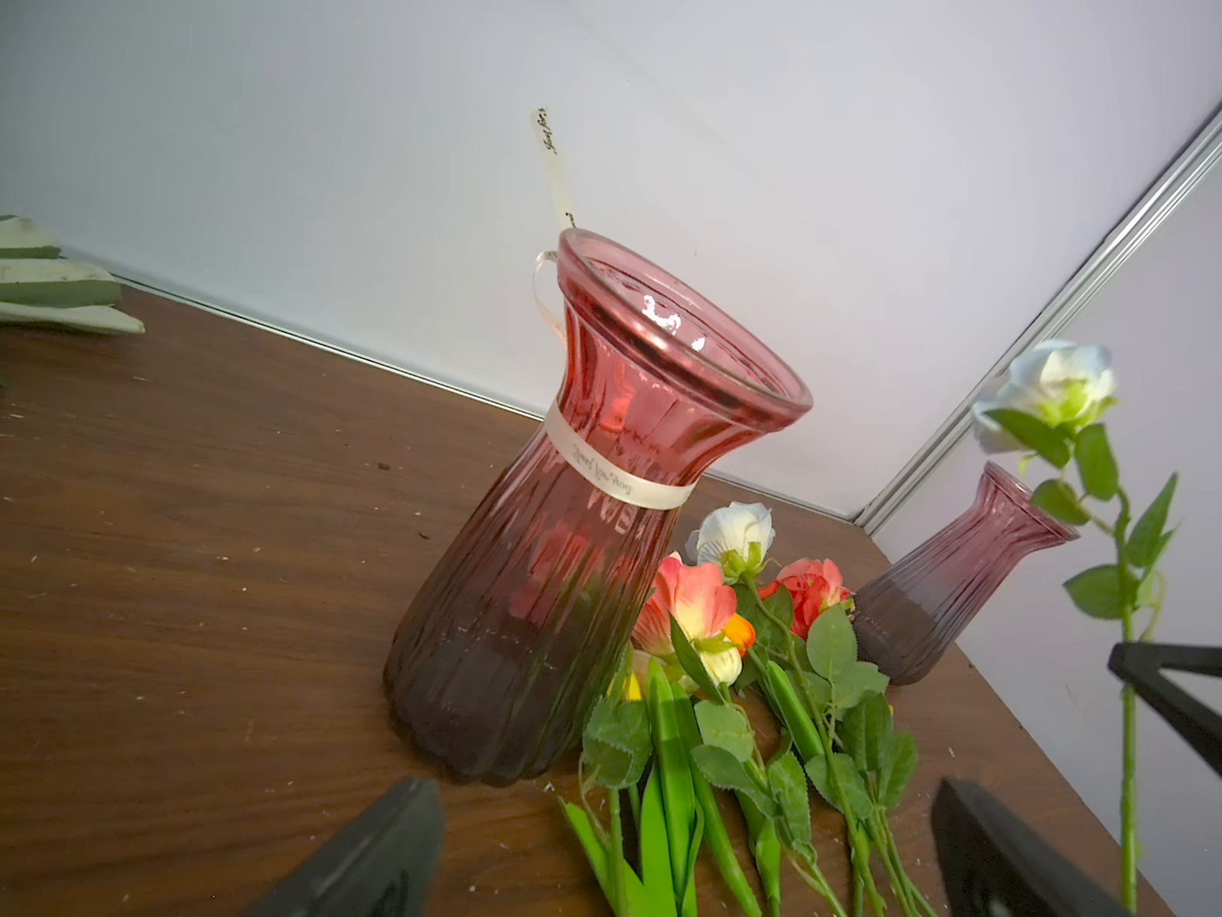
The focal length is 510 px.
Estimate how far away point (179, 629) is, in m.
0.223
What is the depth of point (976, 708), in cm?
60.0
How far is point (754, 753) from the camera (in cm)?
31.2
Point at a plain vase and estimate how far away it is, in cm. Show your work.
Position in the image: (524, 609)
Opposite edges: (401, 721), (702, 297)
Span in pixels = sqrt((702 - 401)^2 + (721 - 297)^2) = 520 px
True span ≈ 21.0 cm
Distance from the camera = focal length * true span / span in pixels = 510 * 21.0 / 520 = 20.6 cm
